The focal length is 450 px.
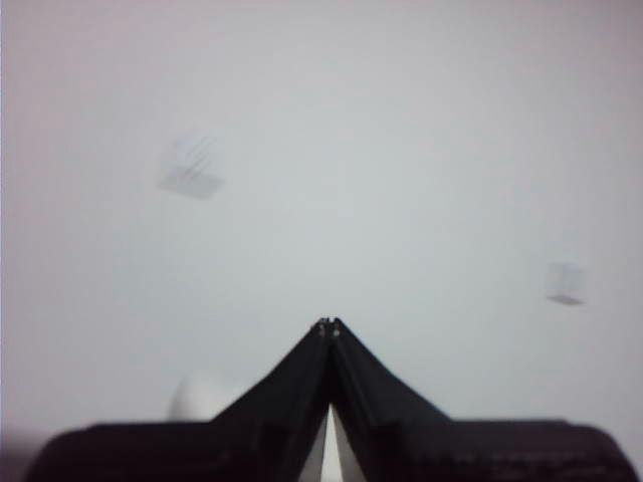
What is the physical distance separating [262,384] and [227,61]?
769mm

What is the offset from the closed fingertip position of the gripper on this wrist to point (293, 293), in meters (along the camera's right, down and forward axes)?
(-0.058, 0.056, 0.619)

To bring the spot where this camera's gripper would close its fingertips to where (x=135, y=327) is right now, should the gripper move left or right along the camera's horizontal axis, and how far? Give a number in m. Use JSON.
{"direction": "left", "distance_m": 0.275}

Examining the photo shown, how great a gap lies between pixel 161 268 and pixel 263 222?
17.3 centimetres

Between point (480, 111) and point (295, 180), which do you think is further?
point (480, 111)

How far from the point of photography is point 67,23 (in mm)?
689

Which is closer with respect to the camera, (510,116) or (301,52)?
(301,52)

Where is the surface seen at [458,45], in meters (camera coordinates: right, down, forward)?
(0.259, -0.392, 0.915)

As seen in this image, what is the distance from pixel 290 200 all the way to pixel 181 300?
238 millimetres

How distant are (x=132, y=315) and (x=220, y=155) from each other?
0.920ft

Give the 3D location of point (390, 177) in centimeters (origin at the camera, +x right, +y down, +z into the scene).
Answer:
(11.1, -11.7, 82.9)

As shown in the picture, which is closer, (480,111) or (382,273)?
(382,273)

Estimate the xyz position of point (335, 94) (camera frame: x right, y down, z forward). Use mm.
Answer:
(11, -264, 822)

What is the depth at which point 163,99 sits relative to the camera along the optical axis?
0.716m

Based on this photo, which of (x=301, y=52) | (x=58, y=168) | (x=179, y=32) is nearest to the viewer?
(x=58, y=168)

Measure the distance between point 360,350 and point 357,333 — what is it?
0.674 meters

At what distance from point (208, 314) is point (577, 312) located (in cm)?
69.1

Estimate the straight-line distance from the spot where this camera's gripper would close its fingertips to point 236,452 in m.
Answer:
0.071

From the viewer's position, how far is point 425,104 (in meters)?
0.870

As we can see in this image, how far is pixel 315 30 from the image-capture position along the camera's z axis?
32.91 inches

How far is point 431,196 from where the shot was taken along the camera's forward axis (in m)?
0.846

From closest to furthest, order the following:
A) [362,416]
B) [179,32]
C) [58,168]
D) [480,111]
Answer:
[362,416], [58,168], [179,32], [480,111]

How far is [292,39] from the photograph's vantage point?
0.818m

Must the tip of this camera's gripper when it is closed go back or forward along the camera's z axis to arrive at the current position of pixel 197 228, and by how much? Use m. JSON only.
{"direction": "forward", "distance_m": 0.586}

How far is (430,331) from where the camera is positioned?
81.5 centimetres

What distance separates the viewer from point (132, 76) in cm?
70.5

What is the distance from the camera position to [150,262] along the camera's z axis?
0.676 meters
